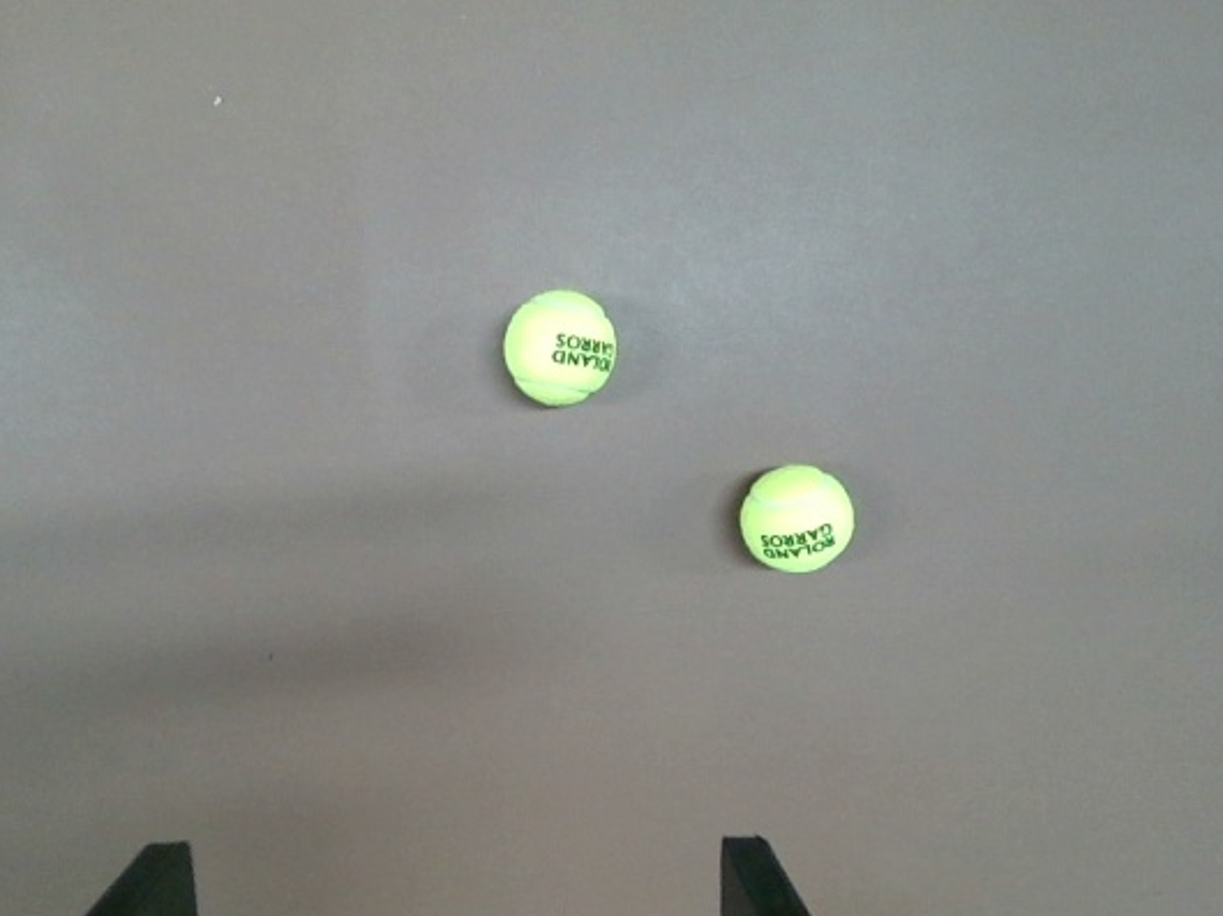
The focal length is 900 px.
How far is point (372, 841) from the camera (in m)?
0.64
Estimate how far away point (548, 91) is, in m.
0.55
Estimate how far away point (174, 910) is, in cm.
14.2
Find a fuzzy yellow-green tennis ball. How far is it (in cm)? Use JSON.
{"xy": [561, 335], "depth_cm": 51.5}
